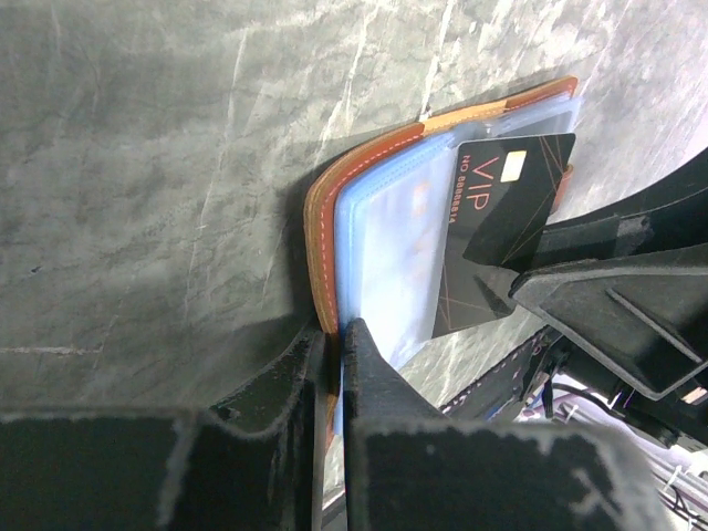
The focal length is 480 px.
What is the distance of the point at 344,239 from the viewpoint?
0.120m

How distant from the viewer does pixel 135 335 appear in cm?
10.4

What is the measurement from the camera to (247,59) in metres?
0.094

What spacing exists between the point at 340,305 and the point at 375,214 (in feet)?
0.088

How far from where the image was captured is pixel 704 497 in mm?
708

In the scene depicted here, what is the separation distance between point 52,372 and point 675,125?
545 mm

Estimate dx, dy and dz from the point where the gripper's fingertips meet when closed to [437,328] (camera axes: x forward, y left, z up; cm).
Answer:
(5.1, -3.9, -0.8)

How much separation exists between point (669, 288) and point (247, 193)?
162 mm

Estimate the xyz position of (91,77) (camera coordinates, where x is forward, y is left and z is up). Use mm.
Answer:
(75, 41, 30)

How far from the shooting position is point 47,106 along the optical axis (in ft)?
0.238

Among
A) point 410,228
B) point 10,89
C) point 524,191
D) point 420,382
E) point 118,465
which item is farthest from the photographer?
point 420,382

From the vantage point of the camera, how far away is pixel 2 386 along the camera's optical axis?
87 mm

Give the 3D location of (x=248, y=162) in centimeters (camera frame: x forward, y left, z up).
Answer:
(10.5, 2.3, 2.3)

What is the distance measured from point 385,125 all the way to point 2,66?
0.089 m

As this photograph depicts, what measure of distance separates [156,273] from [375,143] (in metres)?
0.065

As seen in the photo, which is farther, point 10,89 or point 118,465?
point 10,89

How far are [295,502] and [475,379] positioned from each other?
0.925 feet

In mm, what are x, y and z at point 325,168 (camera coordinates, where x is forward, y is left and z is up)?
(124, 7, 25)

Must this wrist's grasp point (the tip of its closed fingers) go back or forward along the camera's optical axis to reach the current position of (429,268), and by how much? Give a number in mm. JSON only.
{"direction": "forward", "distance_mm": 22}

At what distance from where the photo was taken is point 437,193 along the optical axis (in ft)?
0.502

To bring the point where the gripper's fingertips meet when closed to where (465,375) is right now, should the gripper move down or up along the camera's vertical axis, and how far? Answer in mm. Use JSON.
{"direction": "down", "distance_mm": 52}

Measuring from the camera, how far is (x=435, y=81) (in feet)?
0.464

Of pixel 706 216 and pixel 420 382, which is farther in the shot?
pixel 420 382

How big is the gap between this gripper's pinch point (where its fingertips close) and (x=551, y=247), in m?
0.105

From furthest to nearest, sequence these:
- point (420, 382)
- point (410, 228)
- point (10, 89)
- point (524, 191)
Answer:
point (420, 382), point (524, 191), point (410, 228), point (10, 89)

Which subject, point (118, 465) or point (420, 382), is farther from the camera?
point (420, 382)

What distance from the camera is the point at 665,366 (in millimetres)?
190
